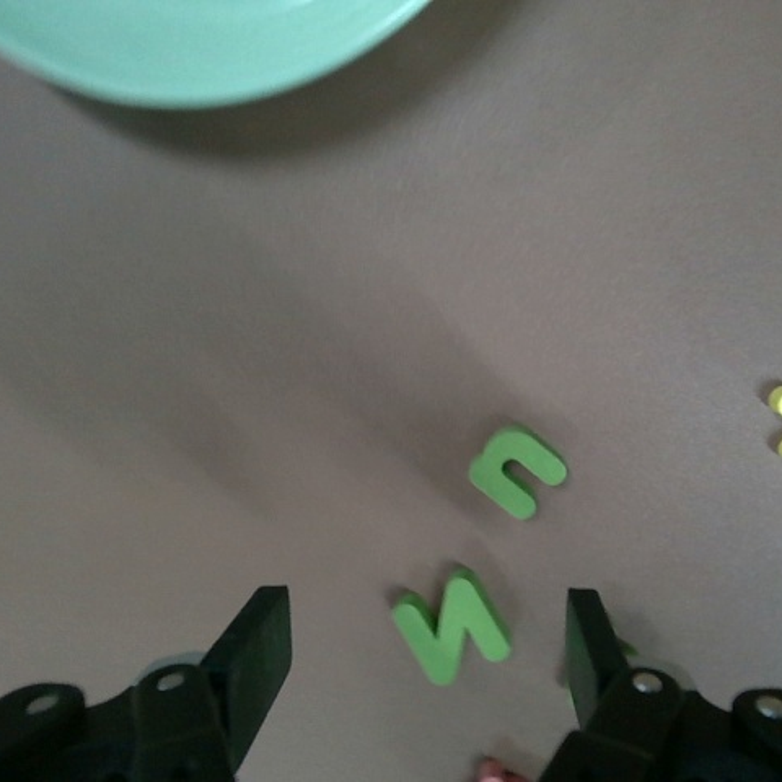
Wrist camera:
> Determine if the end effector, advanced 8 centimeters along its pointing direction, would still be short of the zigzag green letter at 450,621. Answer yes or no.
No
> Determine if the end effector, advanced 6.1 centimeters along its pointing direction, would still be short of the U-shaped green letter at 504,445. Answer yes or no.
No
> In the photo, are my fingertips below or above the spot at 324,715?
Above
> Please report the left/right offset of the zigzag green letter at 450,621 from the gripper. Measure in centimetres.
right 0.5
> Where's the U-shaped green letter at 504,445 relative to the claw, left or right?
right
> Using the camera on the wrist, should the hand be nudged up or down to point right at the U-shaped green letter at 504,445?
up
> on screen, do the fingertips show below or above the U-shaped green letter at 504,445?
Below
